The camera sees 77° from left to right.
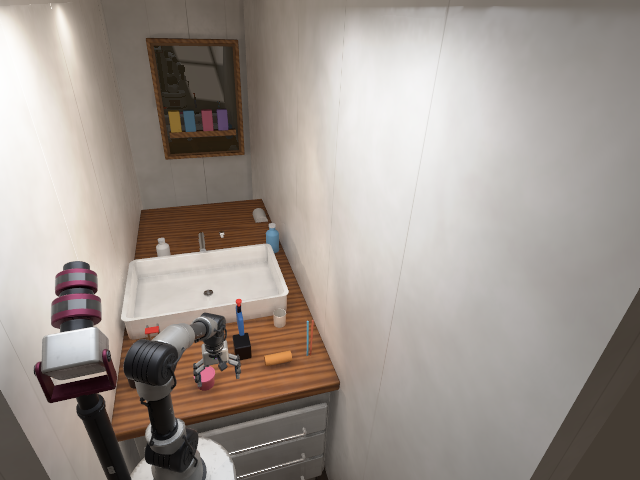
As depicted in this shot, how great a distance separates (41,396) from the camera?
1068 mm

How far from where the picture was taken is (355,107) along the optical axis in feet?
4.42

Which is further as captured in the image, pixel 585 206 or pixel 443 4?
pixel 443 4

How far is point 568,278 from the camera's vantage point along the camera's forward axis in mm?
631

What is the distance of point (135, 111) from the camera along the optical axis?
343.0 cm

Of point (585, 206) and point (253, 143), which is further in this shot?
point (253, 143)

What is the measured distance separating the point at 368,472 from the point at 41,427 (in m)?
1.22

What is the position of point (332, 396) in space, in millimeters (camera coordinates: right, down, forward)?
(65, 811, 2082)

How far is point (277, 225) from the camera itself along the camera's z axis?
3.00 meters

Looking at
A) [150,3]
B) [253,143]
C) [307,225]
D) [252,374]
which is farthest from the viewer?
[253,143]

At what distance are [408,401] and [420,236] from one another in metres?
0.54

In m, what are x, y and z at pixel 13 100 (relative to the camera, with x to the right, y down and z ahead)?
(-0.859, -0.391, 1.126)

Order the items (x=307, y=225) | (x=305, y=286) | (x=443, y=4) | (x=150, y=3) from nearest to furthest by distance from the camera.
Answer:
(x=443, y=4) → (x=307, y=225) → (x=305, y=286) → (x=150, y=3)

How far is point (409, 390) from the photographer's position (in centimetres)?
121.6

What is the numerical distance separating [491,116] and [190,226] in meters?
2.69

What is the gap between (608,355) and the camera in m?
0.60

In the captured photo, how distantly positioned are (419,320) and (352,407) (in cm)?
86.1

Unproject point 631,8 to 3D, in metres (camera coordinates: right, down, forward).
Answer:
(0.385, -0.286, 0.497)

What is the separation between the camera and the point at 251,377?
190.3 cm

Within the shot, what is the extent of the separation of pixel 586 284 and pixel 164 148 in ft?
11.66

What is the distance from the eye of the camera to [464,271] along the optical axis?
2.902ft

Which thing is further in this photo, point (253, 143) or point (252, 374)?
point (253, 143)

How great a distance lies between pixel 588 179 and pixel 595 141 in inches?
2.10
